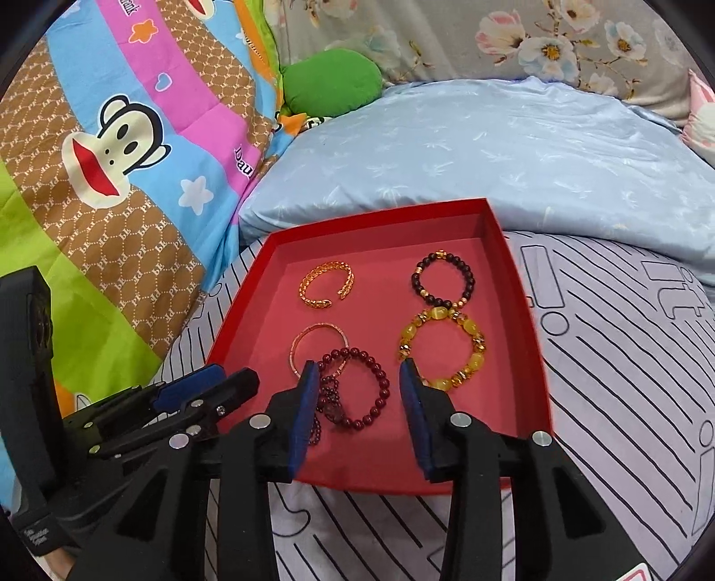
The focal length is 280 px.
How far apart are the spot at pixel [394, 295] and the spot at pixel [429, 367] in real space, point to point? Answer in centimetres. Use a full sentence.
Answer: The estimated distance from the spot at pixel [429, 367] to the spot at pixel [394, 295] is 7.9cm.
How far apart are the spot at pixel [408, 215] and the spot at pixel [292, 153] in real space, point to point? Answer in centimetres. Use a full sentence.
Answer: The estimated distance from the spot at pixel [292, 153] to the spot at pixel [408, 215] is 41.2cm.
How far apart are the spot at pixel [322, 272] and the spot at pixel [366, 236] in real space, point to point? Answer in centimetres. Use a full sentence.
Answer: The estimated distance from the spot at pixel [366, 236] to the spot at pixel [322, 272] is 6.2cm.
Need to know the nearer one: the spot at pixel [366, 236] or the spot at pixel [429, 367]. Use a full sentence.
Answer: The nearer to the camera, of the spot at pixel [366, 236] and the spot at pixel [429, 367], is the spot at pixel [429, 367].
Check whether the distance from the camera to the spot at pixel [322, 272] exceeds 19cm.
Answer: yes
the depth at the spot at pixel [394, 295]? Answer in centimetres. Use a full sentence.
Answer: The distance from the camera to the spot at pixel [394, 295] is 25.1cm.
